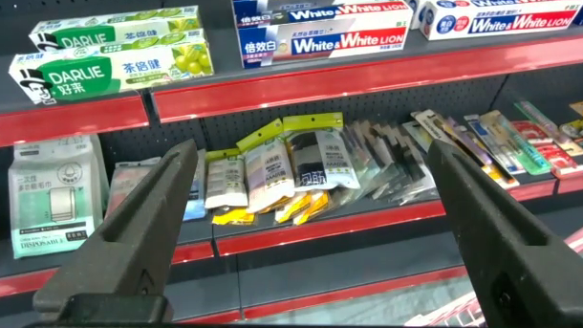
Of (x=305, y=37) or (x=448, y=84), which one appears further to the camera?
(x=448, y=84)

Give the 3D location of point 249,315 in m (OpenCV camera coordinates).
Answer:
(-0.130, 0.467, 0.974)

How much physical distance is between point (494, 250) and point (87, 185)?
0.786 m

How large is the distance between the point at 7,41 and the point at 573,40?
2.800 feet

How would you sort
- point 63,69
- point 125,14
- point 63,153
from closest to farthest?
1. point 63,69
2. point 125,14
3. point 63,153

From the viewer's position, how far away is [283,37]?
0.388 meters

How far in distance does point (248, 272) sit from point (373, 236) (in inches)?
16.96

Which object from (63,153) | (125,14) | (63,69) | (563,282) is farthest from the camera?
(63,153)

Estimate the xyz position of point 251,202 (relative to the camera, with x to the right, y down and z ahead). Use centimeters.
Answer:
(-9.1, 8.7, 71.2)

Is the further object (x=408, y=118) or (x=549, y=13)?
(x=408, y=118)

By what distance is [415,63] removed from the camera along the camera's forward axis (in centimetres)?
42.4

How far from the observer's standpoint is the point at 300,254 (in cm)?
104.0

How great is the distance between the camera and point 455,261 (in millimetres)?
1019

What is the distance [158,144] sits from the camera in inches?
31.56

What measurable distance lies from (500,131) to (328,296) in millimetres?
687

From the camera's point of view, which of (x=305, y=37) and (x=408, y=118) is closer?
(x=305, y=37)

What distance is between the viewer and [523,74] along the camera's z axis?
2.867 feet

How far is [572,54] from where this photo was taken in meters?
0.468

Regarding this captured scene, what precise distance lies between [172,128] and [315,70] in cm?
49.4

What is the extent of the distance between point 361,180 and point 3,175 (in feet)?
2.842

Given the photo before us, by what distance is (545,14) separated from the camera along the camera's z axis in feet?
1.458

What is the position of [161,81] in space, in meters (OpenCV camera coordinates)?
(-0.162, -0.102, 0.389)

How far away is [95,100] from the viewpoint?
0.383 meters
